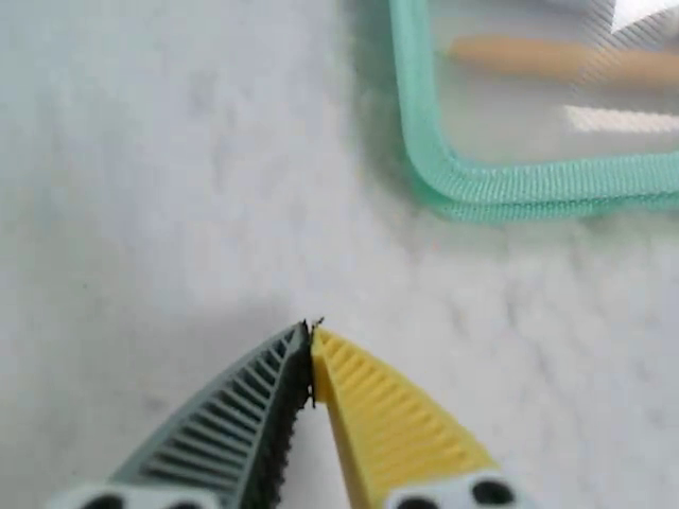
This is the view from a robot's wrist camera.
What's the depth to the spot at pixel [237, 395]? It's 106mm away.
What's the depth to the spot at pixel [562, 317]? It's 174mm away.
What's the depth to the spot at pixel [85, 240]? It's 187mm away.
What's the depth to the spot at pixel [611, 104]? It's 187mm away.
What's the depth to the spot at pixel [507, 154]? It's 186mm away.
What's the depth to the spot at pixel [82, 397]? It's 177mm away.
